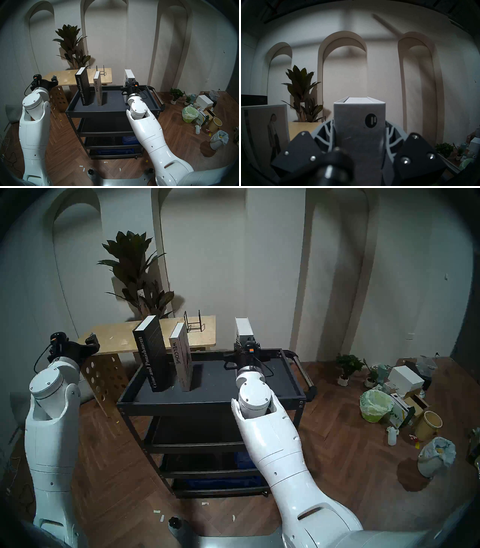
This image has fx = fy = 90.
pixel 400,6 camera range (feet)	4.9
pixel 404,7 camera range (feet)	4.9
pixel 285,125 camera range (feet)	0.8
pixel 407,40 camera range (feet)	5.4
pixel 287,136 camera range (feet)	0.8
